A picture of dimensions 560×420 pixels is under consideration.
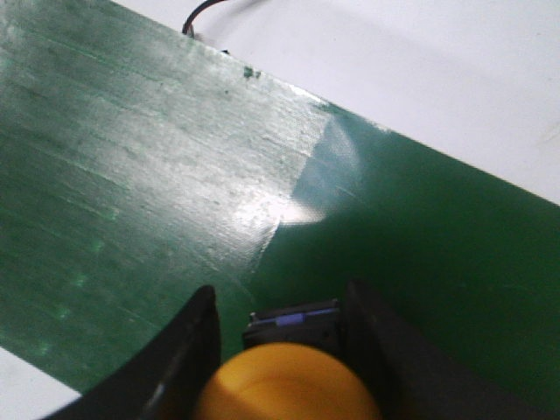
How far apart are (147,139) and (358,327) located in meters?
0.116

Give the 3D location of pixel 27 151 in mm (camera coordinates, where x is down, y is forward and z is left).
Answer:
(-20, 177, 102)

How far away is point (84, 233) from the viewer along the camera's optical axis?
0.566 ft

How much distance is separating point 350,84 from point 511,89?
0.086 meters

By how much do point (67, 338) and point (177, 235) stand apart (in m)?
0.058

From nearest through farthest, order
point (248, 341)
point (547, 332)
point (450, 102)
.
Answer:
point (248, 341) → point (547, 332) → point (450, 102)

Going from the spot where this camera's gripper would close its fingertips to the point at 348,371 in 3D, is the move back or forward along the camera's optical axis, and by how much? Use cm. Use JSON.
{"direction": "back", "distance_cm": 2.9}

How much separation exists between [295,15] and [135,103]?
122 millimetres

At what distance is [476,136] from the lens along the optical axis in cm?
23.5

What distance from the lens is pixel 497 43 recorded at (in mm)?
240

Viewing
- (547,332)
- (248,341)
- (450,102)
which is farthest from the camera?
(450,102)

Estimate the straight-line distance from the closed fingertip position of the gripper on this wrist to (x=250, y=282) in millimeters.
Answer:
51

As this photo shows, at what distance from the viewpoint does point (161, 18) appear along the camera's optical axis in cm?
25.4

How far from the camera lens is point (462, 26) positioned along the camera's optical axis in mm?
242

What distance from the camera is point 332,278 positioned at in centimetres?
16.3

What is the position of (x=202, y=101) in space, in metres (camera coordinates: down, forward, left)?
(-0.040, 0.173, 0.030)

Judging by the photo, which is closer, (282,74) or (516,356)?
(516,356)

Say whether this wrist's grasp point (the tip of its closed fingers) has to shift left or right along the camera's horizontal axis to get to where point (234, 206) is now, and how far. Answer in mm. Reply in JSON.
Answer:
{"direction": "left", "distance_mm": 20}

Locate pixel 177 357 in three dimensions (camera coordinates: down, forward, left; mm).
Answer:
(29, 79, 18)

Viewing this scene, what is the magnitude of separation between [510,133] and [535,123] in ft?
0.046

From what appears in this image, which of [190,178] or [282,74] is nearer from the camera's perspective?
[190,178]

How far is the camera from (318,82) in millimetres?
246

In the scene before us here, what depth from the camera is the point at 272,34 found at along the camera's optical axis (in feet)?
0.820

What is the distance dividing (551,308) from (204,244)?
130 mm

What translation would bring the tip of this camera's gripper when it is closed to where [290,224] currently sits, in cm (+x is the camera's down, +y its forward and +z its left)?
(-2.3, 5.0, -0.2)

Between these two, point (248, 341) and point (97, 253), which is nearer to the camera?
point (248, 341)

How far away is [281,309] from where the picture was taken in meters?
0.118
